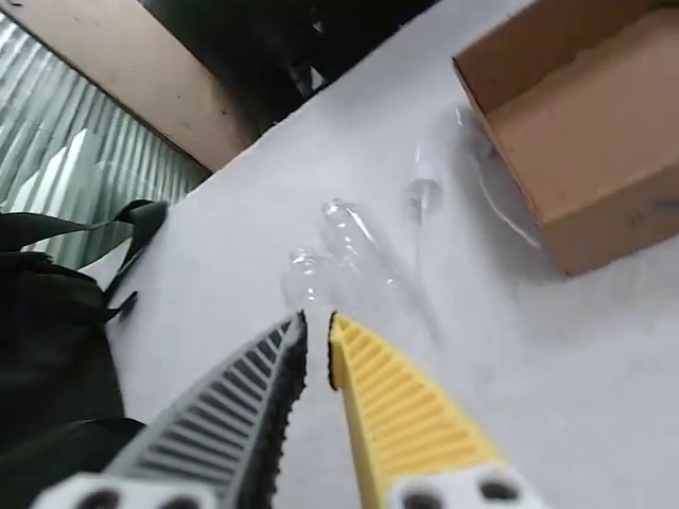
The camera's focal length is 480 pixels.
1. Is the point at (x=366, y=216) in excess of 6.4 in from the lens? Return a boolean.
true
2. Range to the point at (x=481, y=188), in inches?
12.8 in
3. Who is nearer to the camera, the point at (x=524, y=152) or the point at (x=590, y=279)?
the point at (x=590, y=279)
4. Less than 40 in from the camera: is that where the point at (x=281, y=251) is? Return a boolean.
true
5. Is the point at (x=667, y=440) nearer to the point the photo was taken from than the point at (x=476, y=346)? Return a boolean.
true
6. Measure the point at (x=667, y=440) to the point at (x=590, y=279), straight line. Measure in inches.
3.3 in
